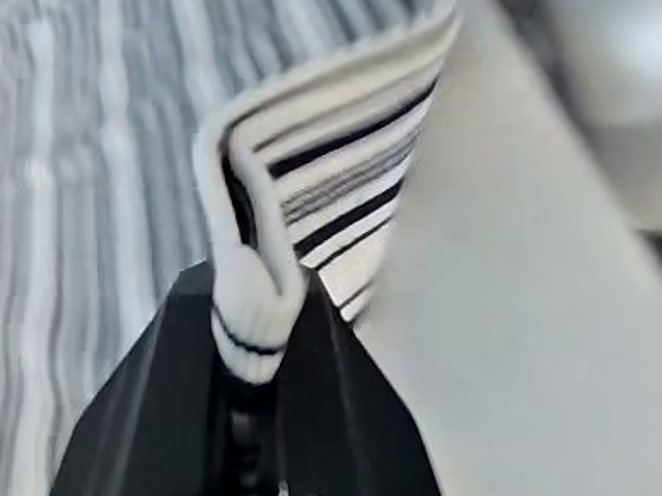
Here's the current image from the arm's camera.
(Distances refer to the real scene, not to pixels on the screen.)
1. Measure how far the spot at (125, 317) and the spot at (21, 104) are from each other. Use a full sentence.
The spot at (21, 104) lies at a distance from the spot at (125, 317) of about 17.0 cm.
2. the depth at the spot at (45, 287)? Tell me briefly.
The spot at (45, 287) sits 20.4 cm from the camera.
3. How far back from the lens is the spot at (40, 116)? Tell me briefly.
The spot at (40, 116) sits 25.4 cm from the camera.
4. Give me the direct distance from the spot at (40, 116) to the spot at (16, 363). Use a full sentence.
Measured point to point, the spot at (40, 116) and the spot at (16, 363) are 13.6 cm apart.
5. the spot at (144, 350) further than 9 cm from cam
no
